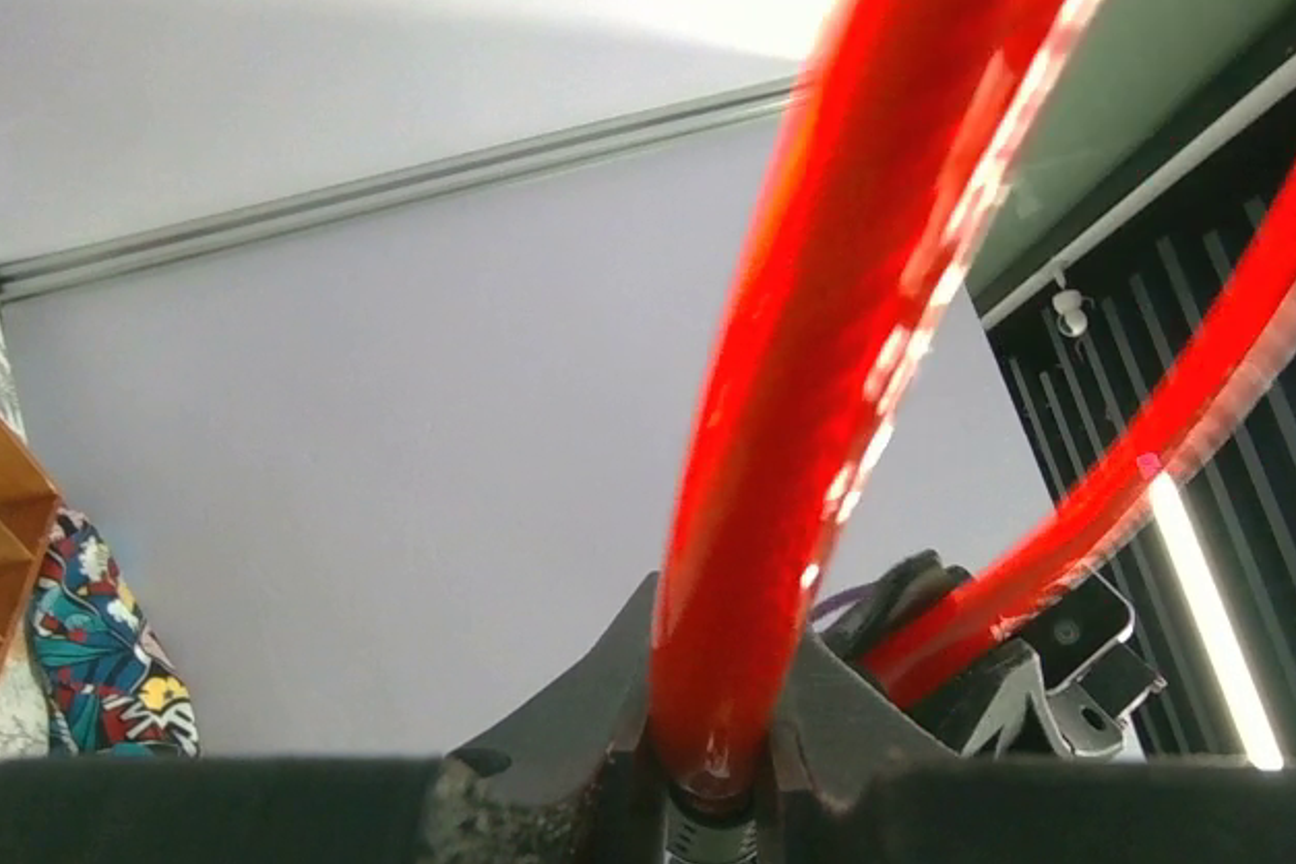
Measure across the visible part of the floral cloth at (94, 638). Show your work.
Physical size ≈ 10.2 cm
Endpoints: (31, 651), (149, 628)
Size in pixels = sqrt((149 - 31)^2 + (651 - 628)^2) = 120 px
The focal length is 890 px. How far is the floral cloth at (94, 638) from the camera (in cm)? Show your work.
Depth = focal length * physical size / size in pixels = 890 * 10.2 / 120 = 75.7 cm
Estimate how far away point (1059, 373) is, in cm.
284.0
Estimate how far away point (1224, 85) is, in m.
1.71
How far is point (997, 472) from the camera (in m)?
0.95
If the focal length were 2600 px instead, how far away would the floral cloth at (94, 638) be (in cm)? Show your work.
Depth = focal length * physical size / size in pixels = 2600 * 10.2 / 120 = 221.0 cm
